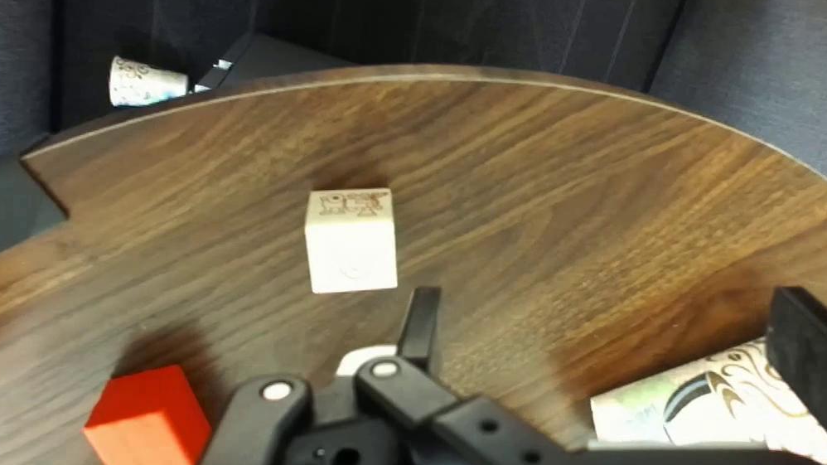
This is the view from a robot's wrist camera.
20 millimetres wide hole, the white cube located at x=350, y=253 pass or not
No.
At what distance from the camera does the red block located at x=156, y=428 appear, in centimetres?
23.3 centimetres.
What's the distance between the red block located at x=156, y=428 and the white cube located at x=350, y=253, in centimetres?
10.4 centimetres.
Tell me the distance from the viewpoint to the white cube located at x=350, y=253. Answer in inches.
8.6 inches.
